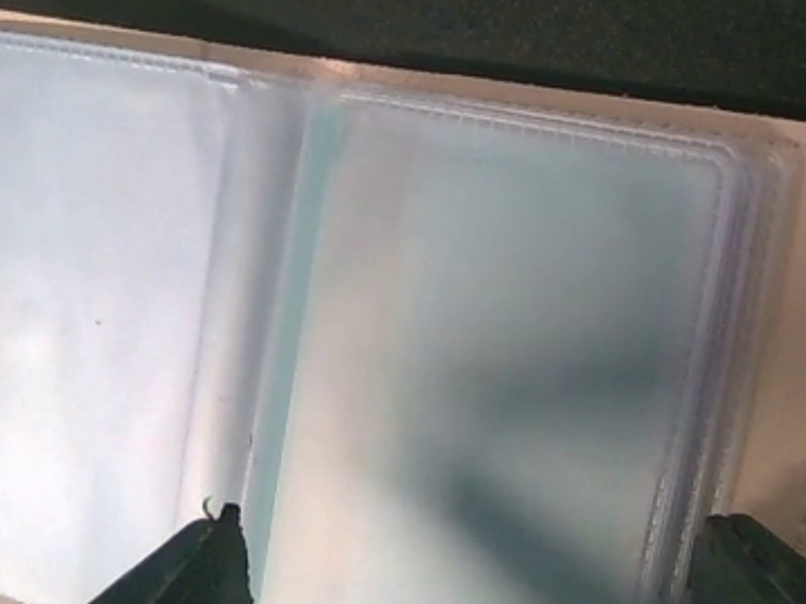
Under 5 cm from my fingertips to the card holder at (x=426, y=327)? yes
